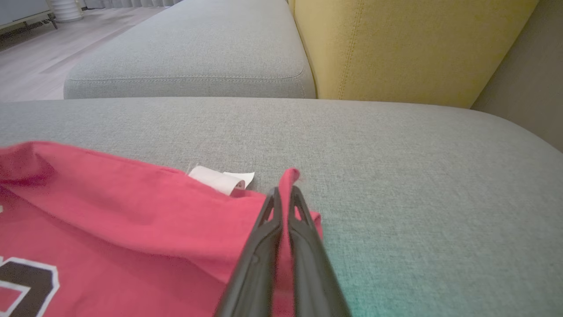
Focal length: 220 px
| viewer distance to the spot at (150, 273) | 0.11m |
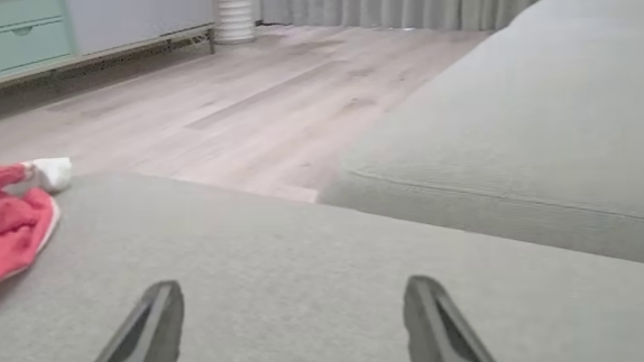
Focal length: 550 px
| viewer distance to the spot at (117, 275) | 0.33m |
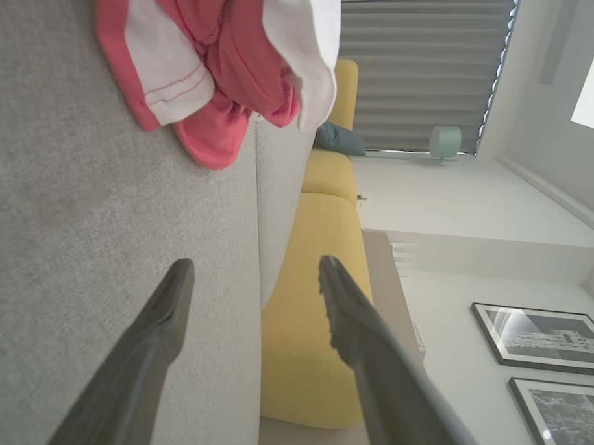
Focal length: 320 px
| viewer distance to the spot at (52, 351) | 0.11m |
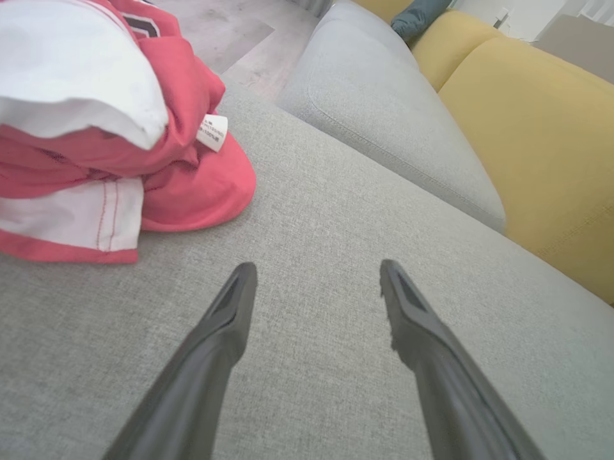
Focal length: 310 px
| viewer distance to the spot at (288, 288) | 0.20m |
